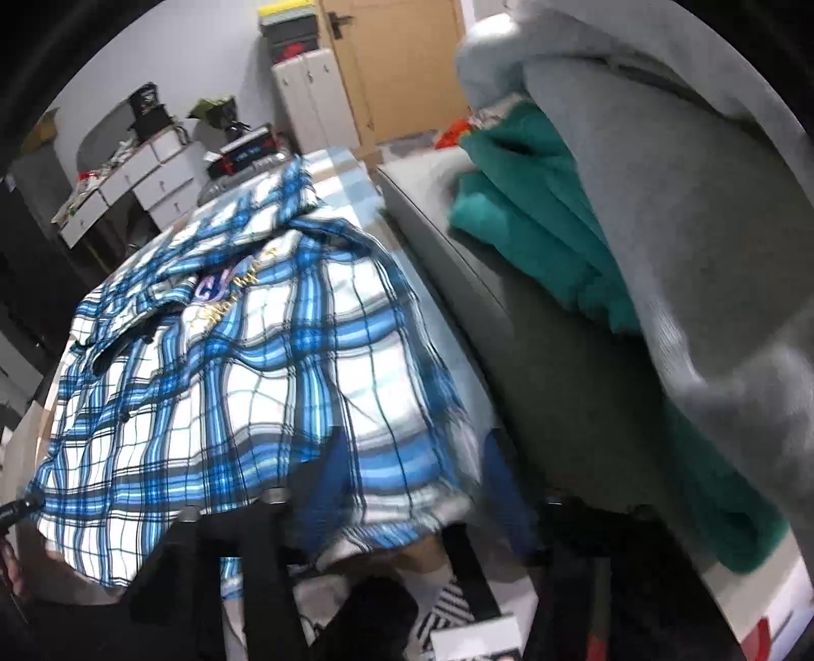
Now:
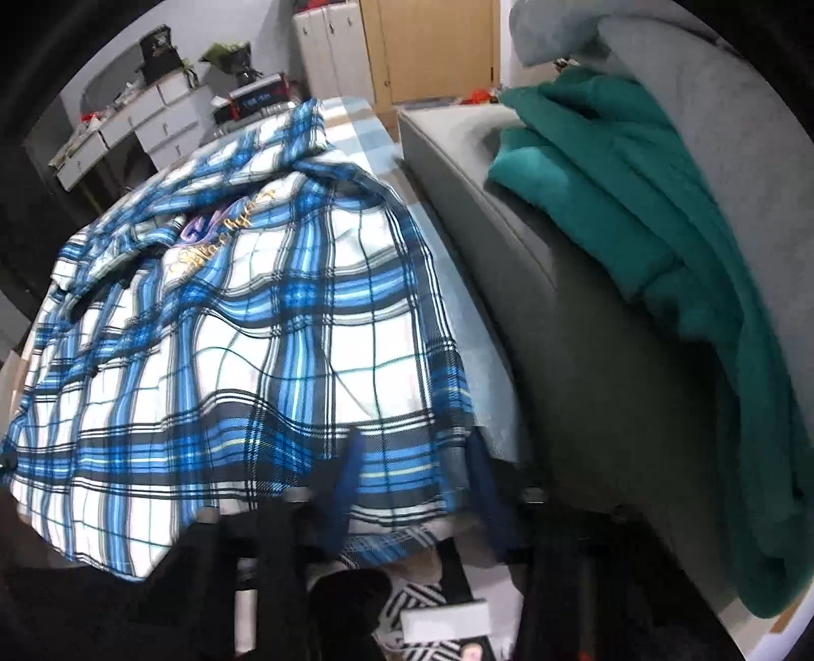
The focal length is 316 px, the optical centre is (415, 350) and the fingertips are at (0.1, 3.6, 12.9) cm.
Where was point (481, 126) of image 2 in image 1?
[445, 173]
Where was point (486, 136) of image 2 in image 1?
[449, 181]
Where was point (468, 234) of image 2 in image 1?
[442, 275]
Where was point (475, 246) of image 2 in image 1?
[448, 285]
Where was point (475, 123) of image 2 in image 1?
[440, 170]
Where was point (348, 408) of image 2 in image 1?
[363, 423]
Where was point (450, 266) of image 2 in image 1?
[432, 304]
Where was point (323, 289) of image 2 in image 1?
[327, 332]
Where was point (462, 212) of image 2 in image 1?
[434, 256]
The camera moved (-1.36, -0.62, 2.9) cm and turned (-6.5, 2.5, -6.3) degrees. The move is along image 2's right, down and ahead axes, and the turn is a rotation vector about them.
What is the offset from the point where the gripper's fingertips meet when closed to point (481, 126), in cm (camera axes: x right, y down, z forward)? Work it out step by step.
Same point in image 1: (445, 173)
Lens distortion: too large to triangulate
Depth by eye ≈ 18.5 cm
Right of the camera ≈ 4.8 cm
Down from the camera ≈ -16.4 cm
Offset = (right, down, depth) − fingertips = (4.8, -16.4, 18.5) − (0.1, 3.6, 12.9) = (4.7, -20.0, 5.6) cm
Would the fingertips close on that exact spot? no
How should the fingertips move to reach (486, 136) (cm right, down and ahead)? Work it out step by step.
Same point in image 1: (449, 181)
Lens distortion: too large to triangulate
Depth by eye ≈ 17.5 cm
Right of the camera ≈ 4.8 cm
Down from the camera ≈ -14.6 cm
Offset = (right, down, depth) − fingertips = (4.8, -14.6, 17.5) − (0.1, 3.6, 12.9) = (4.7, -18.2, 4.6) cm
Would the fingertips close on that exact spot? no
